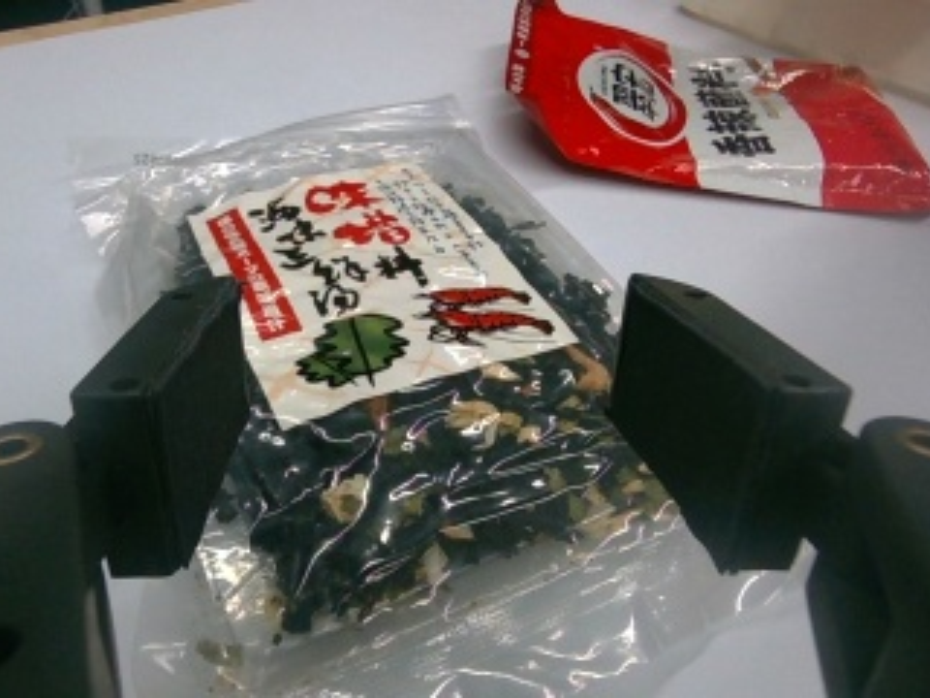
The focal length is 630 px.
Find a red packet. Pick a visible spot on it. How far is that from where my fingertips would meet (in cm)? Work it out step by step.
Where the fingertips would meet: at (419, 322), depth ≈ 10.8 cm
Red packet: at (780, 129), depth ≈ 32.1 cm
Ahead = object depth - fingertip depth = 32.1 - 10.8 = 21.3 cm
Right of the fingertips ≈ 19.4 cm
Down from the fingertips ≈ -10.8 cm
Distance = √(ahead² + right² + down²) = √(21.3² + 19.4² + (-10.8)²) = 30.8 cm
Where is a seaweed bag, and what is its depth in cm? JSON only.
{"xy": [446, 522], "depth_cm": 15.8}
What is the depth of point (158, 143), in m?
0.308
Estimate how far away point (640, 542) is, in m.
0.167
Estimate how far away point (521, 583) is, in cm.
15.6
